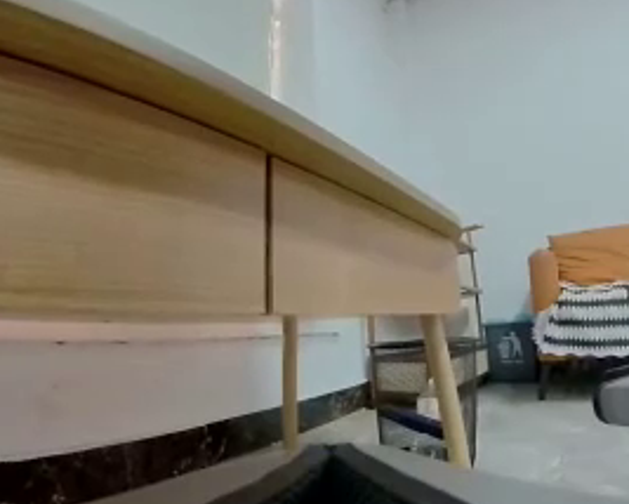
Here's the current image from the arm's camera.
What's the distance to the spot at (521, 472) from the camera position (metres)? 0.56 m
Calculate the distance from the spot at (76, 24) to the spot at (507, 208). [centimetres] 208 cm
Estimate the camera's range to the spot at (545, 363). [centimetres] 110 cm
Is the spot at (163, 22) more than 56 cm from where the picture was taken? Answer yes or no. yes
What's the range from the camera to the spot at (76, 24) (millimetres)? 131 mm
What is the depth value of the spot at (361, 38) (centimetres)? 188 cm
